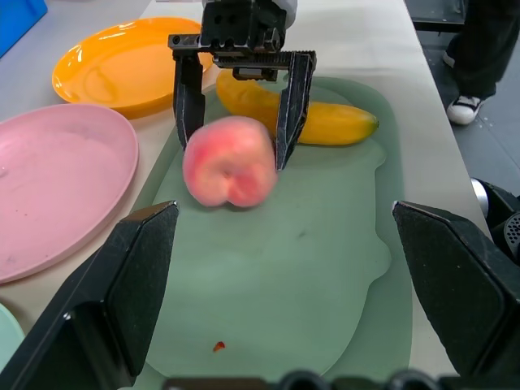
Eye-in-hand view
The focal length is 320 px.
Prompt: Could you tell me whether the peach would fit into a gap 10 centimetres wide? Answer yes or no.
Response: yes

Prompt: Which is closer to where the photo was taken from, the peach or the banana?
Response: peach

